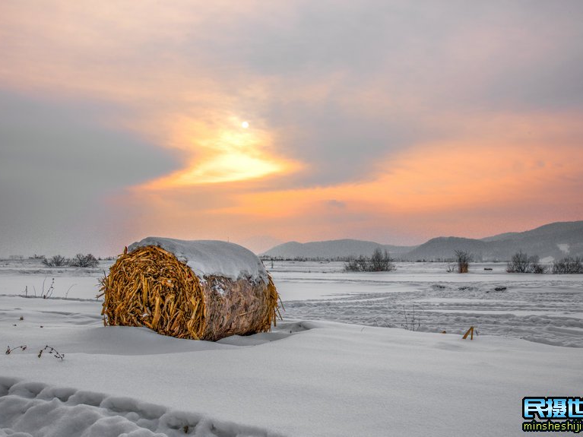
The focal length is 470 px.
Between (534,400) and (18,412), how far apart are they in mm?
3361

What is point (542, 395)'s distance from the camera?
10.9ft

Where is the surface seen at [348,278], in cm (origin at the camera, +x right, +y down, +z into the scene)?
(267, 283, 2225)

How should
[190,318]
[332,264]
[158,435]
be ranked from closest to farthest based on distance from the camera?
[158,435] < [190,318] < [332,264]

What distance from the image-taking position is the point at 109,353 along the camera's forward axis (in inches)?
180

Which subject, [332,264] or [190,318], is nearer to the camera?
[190,318]

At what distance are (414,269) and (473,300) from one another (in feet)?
70.2

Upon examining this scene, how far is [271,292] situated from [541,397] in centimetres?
371

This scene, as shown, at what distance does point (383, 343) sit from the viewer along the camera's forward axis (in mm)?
5335

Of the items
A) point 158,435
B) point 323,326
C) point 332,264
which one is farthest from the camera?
point 332,264

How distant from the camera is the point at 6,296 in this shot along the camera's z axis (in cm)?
1076

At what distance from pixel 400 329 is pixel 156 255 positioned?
355 centimetres

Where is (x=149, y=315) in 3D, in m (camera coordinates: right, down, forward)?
(-1.64, 1.13, 5.40)

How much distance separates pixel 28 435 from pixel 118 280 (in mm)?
3060

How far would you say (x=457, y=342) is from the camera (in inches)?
219

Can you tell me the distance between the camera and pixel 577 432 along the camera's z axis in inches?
108

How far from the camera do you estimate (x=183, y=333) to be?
521cm

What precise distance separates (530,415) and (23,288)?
47.5 ft

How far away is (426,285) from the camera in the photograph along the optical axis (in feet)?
56.5

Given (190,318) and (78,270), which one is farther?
(78,270)

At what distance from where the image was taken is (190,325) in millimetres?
5166

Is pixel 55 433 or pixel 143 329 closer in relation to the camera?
pixel 55 433

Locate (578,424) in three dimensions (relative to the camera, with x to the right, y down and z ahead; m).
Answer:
(1.71, 1.23, 2.86)
